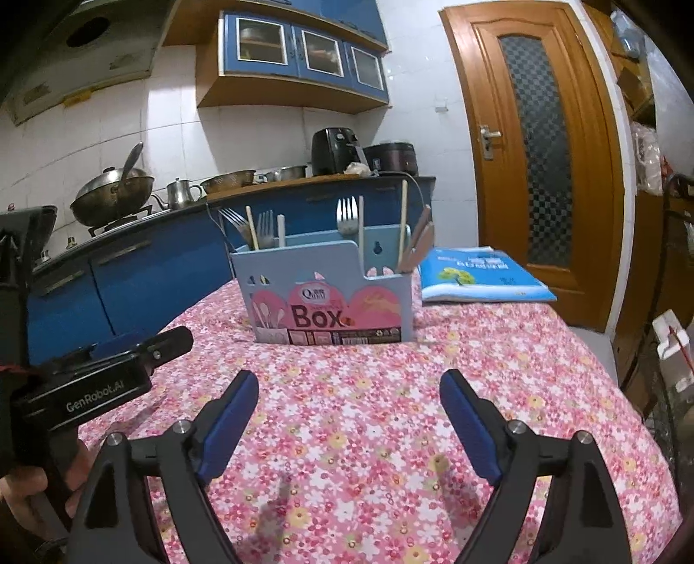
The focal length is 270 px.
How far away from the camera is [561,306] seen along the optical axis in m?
1.10

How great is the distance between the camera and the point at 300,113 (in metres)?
1.26

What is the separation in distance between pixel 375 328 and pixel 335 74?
55.49 inches

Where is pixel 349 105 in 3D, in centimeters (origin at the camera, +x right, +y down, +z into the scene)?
(1.0, -123.3, 134.3)

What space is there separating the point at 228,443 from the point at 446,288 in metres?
0.32

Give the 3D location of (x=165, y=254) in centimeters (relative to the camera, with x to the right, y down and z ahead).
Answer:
(-45.9, -12.0, 54.7)

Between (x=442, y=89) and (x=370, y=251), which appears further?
(x=442, y=89)

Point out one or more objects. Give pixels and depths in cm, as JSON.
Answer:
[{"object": "white wall tiles", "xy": [182, 143], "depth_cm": 86.3}, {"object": "counter", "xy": [130, 226], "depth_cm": 44.8}]

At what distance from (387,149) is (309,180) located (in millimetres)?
718

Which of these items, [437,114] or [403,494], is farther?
[437,114]

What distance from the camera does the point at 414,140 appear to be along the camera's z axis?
4.566 feet

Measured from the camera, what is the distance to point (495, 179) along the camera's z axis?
1.09m

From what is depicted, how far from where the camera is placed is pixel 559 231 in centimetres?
100.5

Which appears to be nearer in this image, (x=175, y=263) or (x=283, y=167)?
(x=175, y=263)

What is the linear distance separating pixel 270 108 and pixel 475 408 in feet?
5.16

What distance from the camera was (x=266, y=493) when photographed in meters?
0.13

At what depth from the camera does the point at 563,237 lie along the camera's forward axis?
39.44 inches

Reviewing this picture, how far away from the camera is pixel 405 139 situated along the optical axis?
142.5 cm
